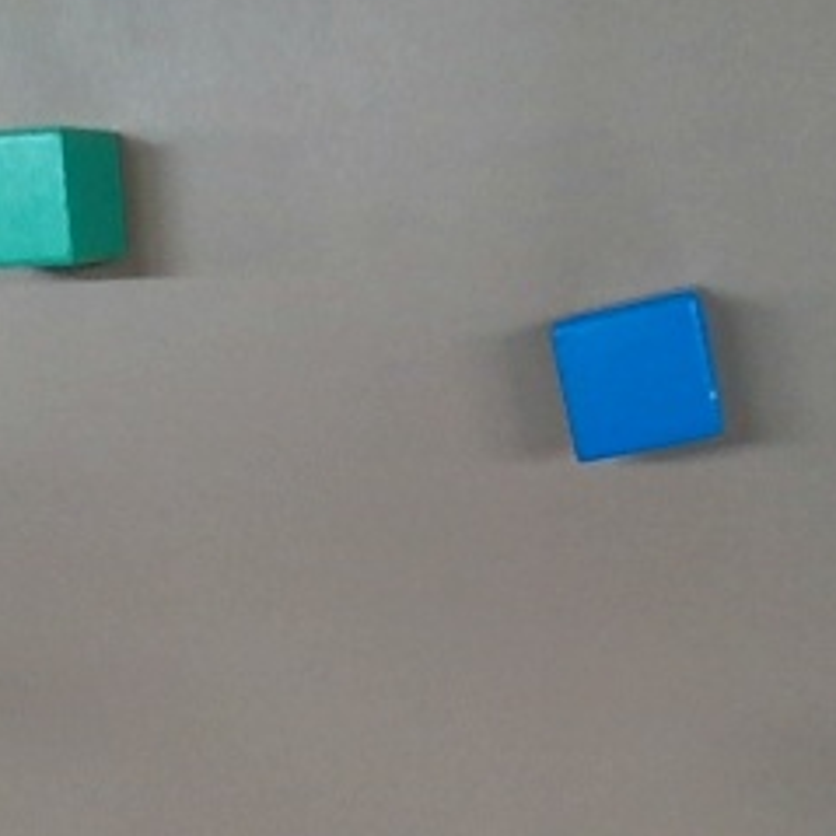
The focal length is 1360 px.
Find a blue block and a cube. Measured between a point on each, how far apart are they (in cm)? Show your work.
Blue block: pixel (638, 372), depth ≈ 45.9 cm
Cube: pixel (40, 187), depth ≈ 49.5 cm
Offset in the image plane ≈ 22.2 cm
Depth offset = 49.5 - 45.9 = 3.6 cm
Straight-line distance = sqrt(offset in the image plane^2 + depth offset^2) = sqrt(22.2^2 + 3.6^2) = 22.5 cm
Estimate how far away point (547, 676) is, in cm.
54.7
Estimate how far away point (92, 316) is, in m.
0.561
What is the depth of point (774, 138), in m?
0.468
